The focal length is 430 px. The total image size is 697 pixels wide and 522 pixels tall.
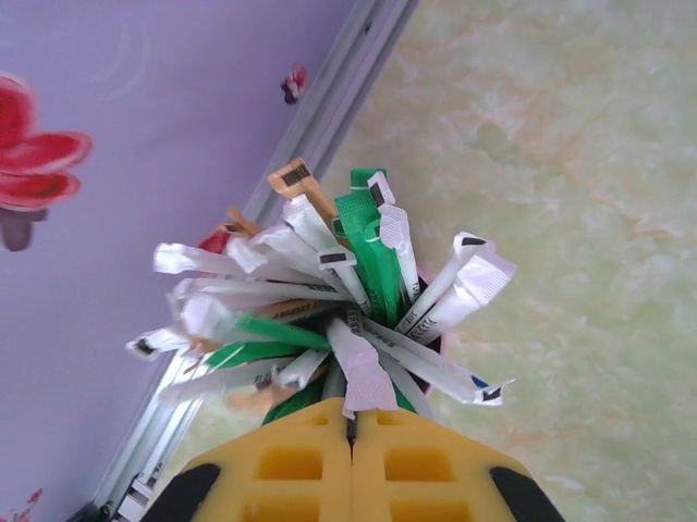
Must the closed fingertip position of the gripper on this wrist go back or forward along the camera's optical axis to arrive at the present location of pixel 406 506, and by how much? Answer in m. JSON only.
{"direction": "back", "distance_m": 0.037}

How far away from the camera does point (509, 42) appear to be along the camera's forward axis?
362 millimetres

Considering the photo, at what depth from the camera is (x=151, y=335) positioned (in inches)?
7.17

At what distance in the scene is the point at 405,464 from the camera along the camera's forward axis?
7.1 centimetres

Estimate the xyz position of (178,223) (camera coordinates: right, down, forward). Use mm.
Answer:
(-138, -30, 345)

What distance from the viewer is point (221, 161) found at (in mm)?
354

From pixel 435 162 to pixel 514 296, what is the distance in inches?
5.17

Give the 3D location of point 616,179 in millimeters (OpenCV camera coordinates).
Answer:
(218, -66, 344)

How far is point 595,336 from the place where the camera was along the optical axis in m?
0.342

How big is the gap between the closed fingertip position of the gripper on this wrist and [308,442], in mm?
25

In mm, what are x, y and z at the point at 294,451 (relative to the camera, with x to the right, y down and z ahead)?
(-9, 32, 71)

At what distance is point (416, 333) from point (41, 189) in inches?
8.18

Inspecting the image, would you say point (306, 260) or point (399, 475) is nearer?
point (399, 475)

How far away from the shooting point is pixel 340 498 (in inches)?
2.18

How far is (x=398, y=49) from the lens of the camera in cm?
37.8

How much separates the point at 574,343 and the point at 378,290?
226 mm

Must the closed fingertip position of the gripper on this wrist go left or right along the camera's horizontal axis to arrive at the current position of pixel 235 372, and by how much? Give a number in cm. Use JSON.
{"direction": "left", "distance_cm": 4.7}

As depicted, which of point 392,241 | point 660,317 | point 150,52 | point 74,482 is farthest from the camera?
point 74,482

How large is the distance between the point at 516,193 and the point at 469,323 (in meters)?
0.116

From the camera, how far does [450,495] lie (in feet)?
0.191

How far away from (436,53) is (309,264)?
281 millimetres

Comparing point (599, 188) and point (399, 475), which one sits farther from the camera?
point (599, 188)

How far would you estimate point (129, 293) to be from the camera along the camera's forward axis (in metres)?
0.334

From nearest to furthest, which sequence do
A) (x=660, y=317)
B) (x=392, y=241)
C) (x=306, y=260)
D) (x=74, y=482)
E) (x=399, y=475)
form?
(x=399, y=475), (x=392, y=241), (x=306, y=260), (x=660, y=317), (x=74, y=482)

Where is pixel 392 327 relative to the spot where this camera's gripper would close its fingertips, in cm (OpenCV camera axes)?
(2.3, 0.8, 14.4)

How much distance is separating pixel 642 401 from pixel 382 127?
308mm

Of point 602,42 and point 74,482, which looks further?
point 74,482
